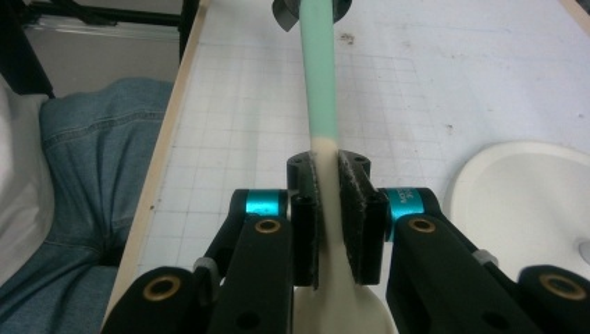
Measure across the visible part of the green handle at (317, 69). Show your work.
Physical size: about 1.1 cm
Edge pixels: (305, 70), (335, 68)
Size in the image = sqrt((335 - 305)^2 + (70 - 68)^2) = 30 px
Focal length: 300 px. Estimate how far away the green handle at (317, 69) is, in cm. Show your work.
Distance = focal length * physical size / size in the image = 300 * 1.1 / 30 = 11.0 cm
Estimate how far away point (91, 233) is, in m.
0.323
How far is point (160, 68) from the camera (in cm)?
118.7
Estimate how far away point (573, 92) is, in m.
0.339
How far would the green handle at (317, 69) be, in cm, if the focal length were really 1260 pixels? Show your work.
Distance = focal length * physical size / size in the image = 1260 * 1.1 / 30 = 46.2 cm
